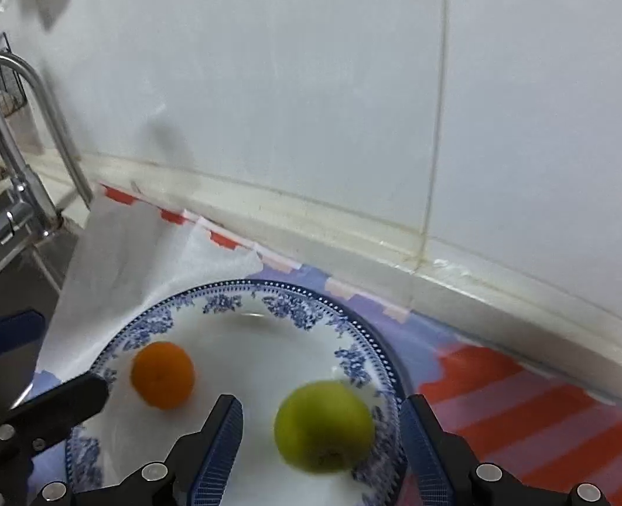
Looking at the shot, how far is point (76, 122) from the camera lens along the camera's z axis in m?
0.387

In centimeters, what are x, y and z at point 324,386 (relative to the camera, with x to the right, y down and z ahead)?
(0.6, 6.4, 16.5)

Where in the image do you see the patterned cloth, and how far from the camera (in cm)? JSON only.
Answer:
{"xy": [521, 418], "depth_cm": 17.3}

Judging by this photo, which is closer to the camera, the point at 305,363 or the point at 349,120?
the point at 349,120

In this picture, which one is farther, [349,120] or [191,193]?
[191,193]

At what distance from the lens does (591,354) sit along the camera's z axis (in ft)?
0.528

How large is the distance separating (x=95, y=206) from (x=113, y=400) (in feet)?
0.461

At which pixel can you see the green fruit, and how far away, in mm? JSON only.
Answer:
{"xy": [323, 427], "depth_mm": 147}

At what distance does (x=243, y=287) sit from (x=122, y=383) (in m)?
0.114

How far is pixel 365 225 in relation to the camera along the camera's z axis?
0.234 meters

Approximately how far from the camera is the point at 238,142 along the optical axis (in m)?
0.254

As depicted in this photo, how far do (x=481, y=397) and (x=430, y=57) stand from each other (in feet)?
0.622

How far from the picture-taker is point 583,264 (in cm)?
15.3

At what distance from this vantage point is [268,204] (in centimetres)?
27.4

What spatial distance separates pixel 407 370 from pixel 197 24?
0.263m

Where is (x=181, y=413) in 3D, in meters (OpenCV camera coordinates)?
(-0.083, 0.098, 0.201)

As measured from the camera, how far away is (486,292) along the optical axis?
198 millimetres

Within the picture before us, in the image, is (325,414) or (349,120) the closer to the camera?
(325,414)

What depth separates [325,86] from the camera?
185 millimetres
